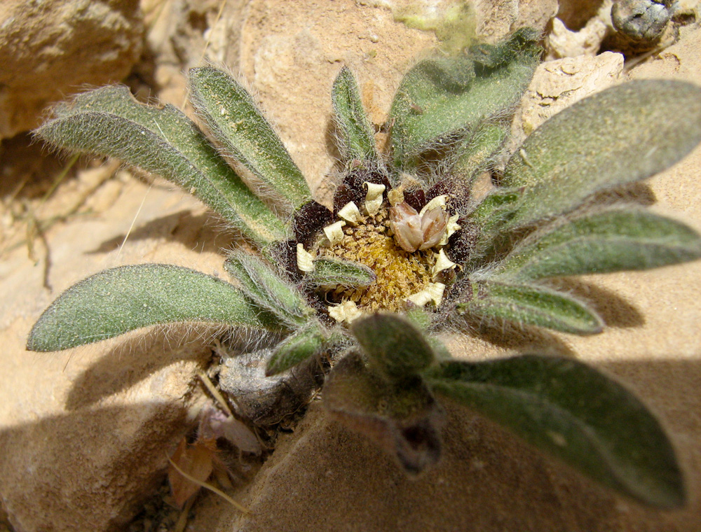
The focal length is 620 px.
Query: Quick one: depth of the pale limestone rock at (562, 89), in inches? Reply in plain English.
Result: 3.3 inches from the camera.
